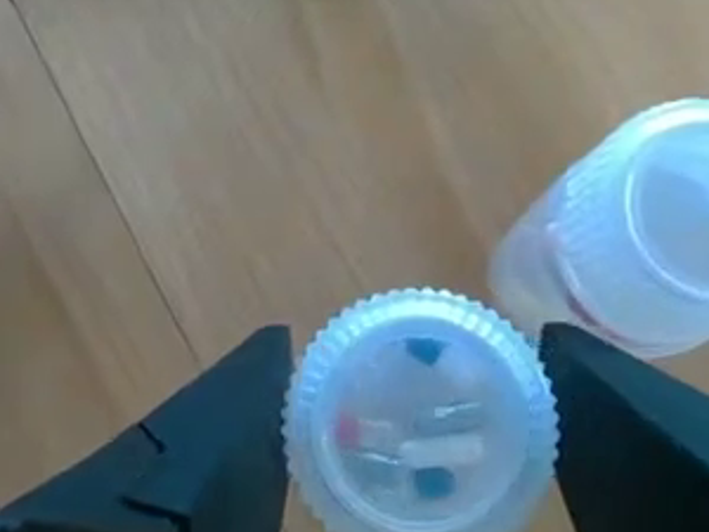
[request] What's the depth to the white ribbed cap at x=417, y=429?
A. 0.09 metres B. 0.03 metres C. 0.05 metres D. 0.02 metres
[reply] A.
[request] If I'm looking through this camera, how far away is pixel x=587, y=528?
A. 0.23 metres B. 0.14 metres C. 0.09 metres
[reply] C.
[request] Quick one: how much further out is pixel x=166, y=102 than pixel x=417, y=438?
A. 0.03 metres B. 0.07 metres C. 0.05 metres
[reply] B.
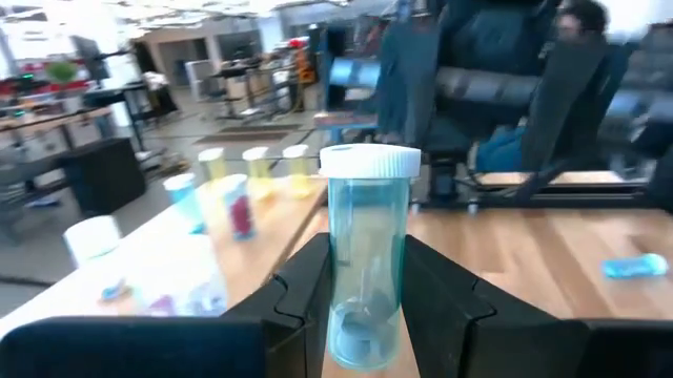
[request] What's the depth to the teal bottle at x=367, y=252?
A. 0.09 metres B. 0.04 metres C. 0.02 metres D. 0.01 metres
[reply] A.
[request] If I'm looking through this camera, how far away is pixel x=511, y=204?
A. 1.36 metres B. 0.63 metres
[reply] B.
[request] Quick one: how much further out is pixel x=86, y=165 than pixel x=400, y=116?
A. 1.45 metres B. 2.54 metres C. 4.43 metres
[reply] B.
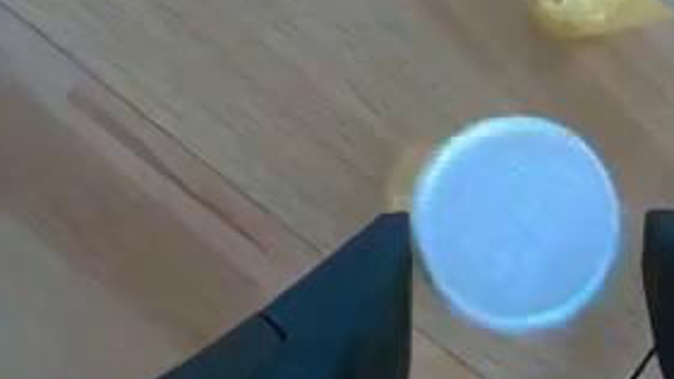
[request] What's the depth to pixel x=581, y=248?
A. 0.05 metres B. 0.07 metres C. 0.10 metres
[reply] C.
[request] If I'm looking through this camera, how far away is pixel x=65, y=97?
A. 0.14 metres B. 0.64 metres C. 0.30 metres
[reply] C.
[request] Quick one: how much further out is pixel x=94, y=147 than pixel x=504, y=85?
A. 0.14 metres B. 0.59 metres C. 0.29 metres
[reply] A.
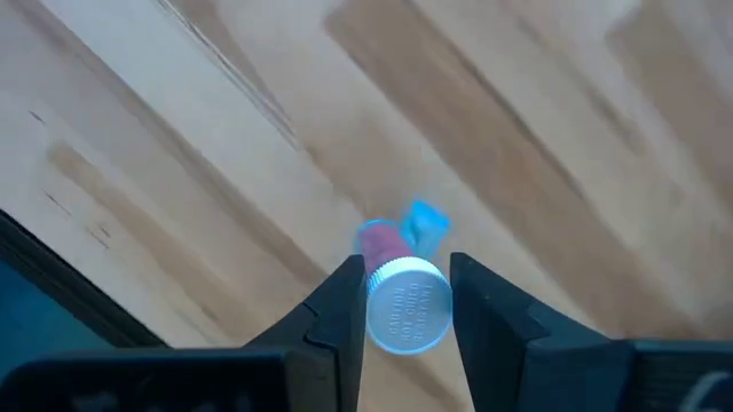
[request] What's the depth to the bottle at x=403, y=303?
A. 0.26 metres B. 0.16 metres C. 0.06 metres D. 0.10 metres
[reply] D.
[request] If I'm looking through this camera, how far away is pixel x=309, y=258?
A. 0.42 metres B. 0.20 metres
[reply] B.
